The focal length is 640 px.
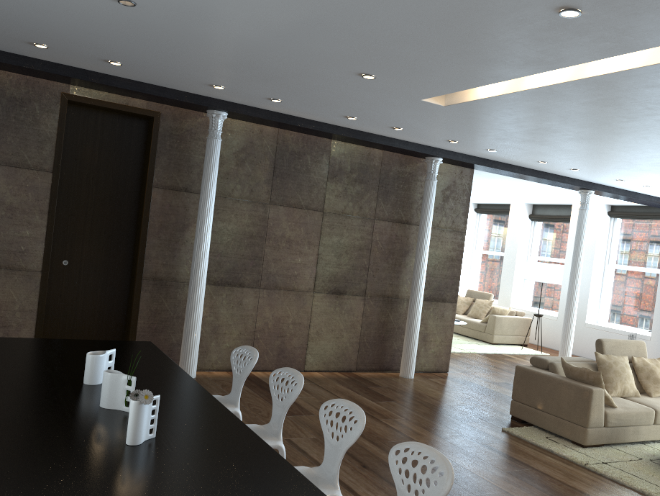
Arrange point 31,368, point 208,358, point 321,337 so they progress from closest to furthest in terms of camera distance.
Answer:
point 31,368 < point 208,358 < point 321,337

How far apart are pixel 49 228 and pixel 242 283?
2.14 meters

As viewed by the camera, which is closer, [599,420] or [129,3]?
[129,3]

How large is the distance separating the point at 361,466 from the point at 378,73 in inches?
119

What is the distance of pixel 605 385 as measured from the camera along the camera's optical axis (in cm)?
667

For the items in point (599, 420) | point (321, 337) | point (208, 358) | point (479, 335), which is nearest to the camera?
point (599, 420)

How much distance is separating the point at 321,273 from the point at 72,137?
3220mm

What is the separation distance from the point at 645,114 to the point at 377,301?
4.13m

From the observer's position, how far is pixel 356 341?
8.25 m

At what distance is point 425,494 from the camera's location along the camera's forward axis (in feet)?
8.57

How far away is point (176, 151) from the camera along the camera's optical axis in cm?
700

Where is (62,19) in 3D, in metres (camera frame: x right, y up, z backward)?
(-1.90, 1.62, -4.57)

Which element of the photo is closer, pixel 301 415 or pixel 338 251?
pixel 301 415

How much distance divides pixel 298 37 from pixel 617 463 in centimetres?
450

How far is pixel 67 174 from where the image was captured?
264 inches

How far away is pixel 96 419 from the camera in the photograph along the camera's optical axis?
292 cm

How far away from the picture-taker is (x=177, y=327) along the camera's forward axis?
7.13 meters

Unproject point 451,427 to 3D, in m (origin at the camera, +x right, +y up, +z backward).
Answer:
(1.19, -1.75, -6.17)

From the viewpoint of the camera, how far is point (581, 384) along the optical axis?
6057mm

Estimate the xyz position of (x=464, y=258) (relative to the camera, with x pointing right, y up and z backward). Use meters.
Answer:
(3.34, -0.25, -15.74)

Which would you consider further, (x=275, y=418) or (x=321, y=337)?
(x=321, y=337)

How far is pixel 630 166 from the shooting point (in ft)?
25.3

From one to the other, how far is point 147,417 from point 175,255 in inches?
177
